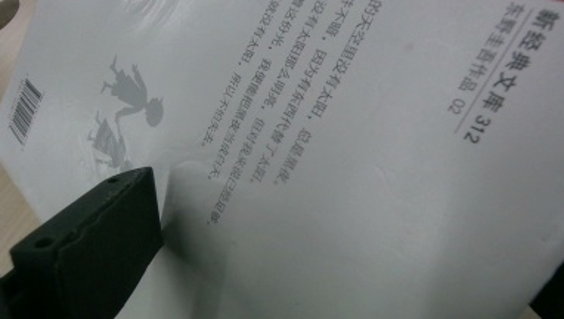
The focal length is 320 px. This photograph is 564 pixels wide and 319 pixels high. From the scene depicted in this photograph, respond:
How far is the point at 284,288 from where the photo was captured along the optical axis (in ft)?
0.224

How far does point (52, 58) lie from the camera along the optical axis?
0.429 ft

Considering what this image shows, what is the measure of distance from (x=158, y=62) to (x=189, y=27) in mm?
14

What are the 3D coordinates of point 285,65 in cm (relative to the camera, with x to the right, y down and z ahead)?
(0.1, -2.1, 7.3)

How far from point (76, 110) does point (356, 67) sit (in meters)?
0.102

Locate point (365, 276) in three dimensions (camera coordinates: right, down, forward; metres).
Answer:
(0.016, 0.022, 0.060)

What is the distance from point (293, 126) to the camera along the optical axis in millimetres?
70

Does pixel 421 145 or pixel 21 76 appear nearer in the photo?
pixel 421 145

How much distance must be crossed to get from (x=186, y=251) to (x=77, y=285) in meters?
0.028

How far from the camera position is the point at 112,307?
0.213 ft

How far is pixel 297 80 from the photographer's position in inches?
2.80

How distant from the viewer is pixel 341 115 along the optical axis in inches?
2.58

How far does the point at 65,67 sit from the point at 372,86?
0.119 m

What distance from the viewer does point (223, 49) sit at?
0.269ft

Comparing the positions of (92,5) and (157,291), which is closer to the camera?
(157,291)

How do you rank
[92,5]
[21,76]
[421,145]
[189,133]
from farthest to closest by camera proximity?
[21,76], [92,5], [189,133], [421,145]

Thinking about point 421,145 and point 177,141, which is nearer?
point 421,145

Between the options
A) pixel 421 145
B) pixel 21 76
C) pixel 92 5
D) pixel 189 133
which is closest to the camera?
pixel 421 145

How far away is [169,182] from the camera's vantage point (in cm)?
8.6

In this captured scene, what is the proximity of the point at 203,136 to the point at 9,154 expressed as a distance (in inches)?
5.15

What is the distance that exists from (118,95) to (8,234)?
148mm

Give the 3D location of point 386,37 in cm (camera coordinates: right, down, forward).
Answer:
(2.2, -2.5, 6.6)

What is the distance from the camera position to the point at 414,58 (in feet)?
0.221
